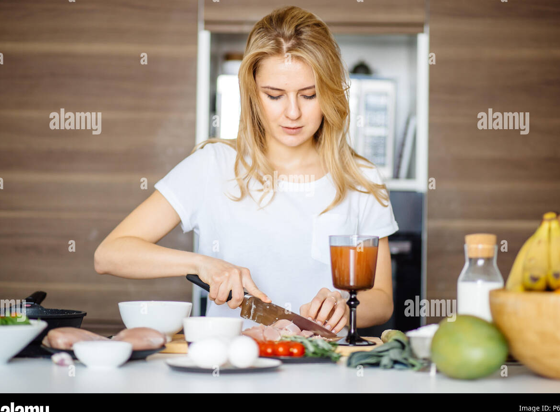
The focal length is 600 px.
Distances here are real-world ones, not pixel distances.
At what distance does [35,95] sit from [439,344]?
8.06 feet

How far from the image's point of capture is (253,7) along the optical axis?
2.72m

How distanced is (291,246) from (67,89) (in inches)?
59.5

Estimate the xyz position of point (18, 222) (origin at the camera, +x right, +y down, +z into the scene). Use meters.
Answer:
(-1.20, 0.08, 2.75)

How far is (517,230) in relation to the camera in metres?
2.71

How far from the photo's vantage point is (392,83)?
2.88 m

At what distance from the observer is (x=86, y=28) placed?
9.02ft

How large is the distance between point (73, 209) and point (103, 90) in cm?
56

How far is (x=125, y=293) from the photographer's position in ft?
8.91

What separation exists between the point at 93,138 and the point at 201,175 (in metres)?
1.08

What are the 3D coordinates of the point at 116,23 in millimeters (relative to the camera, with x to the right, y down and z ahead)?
(-745, -835, 2746)

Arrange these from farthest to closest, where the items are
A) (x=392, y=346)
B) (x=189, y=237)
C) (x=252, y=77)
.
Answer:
(x=189, y=237)
(x=252, y=77)
(x=392, y=346)

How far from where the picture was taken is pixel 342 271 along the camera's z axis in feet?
4.02

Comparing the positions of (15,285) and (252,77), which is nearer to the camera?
(252,77)

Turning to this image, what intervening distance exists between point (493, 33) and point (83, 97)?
6.25 feet

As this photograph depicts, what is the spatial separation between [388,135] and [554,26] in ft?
2.95

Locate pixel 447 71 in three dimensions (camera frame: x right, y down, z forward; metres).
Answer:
(0.77, -0.62, 2.74)

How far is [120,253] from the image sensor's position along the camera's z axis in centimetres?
164

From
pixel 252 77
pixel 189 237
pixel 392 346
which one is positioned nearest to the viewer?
pixel 392 346

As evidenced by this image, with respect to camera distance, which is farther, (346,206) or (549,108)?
(549,108)

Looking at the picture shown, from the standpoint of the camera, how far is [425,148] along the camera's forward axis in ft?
8.99

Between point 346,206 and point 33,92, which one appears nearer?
point 346,206

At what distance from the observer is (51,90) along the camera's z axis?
108 inches
